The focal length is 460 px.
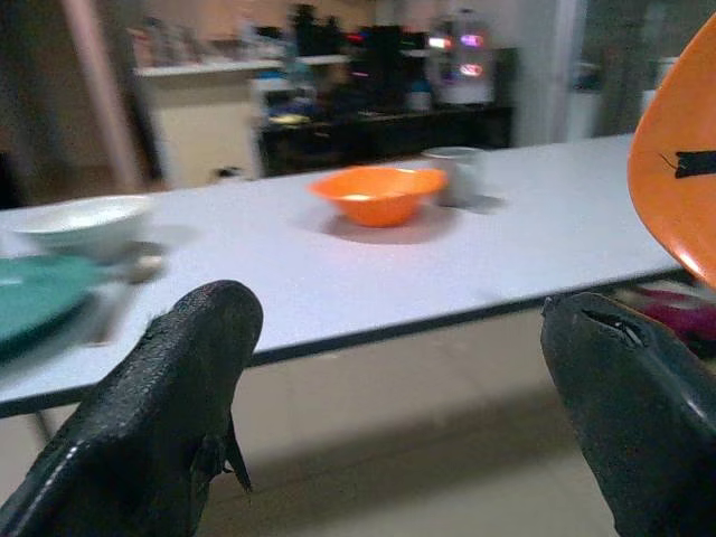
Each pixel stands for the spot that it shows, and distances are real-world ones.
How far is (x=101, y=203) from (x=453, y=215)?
492 millimetres

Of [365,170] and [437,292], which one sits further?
[365,170]

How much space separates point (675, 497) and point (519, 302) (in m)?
0.36

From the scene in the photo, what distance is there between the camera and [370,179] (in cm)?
71.2

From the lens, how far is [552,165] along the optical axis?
888mm

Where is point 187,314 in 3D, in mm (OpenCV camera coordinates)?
(-30, 8, 77)

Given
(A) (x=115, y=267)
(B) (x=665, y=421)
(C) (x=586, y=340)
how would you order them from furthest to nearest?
1. (A) (x=115, y=267)
2. (C) (x=586, y=340)
3. (B) (x=665, y=421)

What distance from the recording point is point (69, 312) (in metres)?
0.43

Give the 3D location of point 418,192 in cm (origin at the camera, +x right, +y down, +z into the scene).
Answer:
(6.9, -9.5, 56.7)

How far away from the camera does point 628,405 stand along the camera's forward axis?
0.232ft

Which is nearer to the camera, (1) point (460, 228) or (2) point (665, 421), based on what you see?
(2) point (665, 421)

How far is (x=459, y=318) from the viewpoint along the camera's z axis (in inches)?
15.70

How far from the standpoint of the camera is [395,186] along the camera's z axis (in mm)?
703

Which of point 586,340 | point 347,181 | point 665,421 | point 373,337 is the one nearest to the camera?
point 665,421

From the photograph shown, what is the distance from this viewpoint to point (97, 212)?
616mm

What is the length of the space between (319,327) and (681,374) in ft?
1.10

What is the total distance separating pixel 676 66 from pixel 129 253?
0.59 meters

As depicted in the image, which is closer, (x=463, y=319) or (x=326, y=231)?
(x=463, y=319)

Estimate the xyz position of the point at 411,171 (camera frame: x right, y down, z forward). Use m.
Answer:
(0.074, -0.151, 0.704)

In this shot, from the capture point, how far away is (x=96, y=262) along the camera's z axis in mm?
544

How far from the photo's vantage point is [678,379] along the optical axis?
63 millimetres

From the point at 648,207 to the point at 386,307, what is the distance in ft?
0.70

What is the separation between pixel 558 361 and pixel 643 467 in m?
0.03
